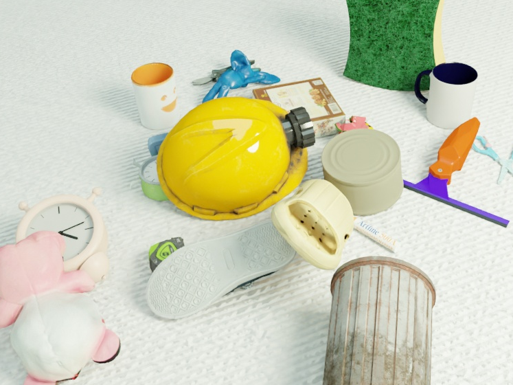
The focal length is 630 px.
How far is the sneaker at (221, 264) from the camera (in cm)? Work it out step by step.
Opposite edges: (147, 304), (280, 234)
Physical size across the line of sight ≈ 21.3 cm
Size in the image = sqrt((280 - 147)^2 + (304 - 234)^2) = 150 px
Depth = focal length * physical size / size in the image = 630 * 21.3 / 150 = 89.5 cm
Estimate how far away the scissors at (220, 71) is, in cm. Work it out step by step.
Opposite edges: (192, 84), (259, 67)
Physical size across the line of sight ≈ 14.9 cm
Size in the image = sqrt((259 - 192)^2 + (84 - 67)^2) = 69 px
Depth = focal length * physical size / size in the image = 630 * 14.9 / 69 = 136.0 cm
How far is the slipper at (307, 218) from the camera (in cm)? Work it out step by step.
Opposite edges: (275, 204), (337, 266)
Physical size across the line of sight ≈ 12.1 cm
Size in the image = sqrt((337 - 275)^2 + (266 - 204)^2) = 88 px
Depth = focal length * physical size / size in the image = 630 * 12.1 / 88 = 86.6 cm
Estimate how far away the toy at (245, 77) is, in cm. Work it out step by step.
Opposite edges: (202, 101), (280, 80)
Physical size across the line of sight ≈ 16.4 cm
Size in the image = sqrt((280 - 202)^2 + (101 - 80)^2) = 81 px
Depth = focal length * physical size / size in the image = 630 * 16.4 / 81 = 127.6 cm
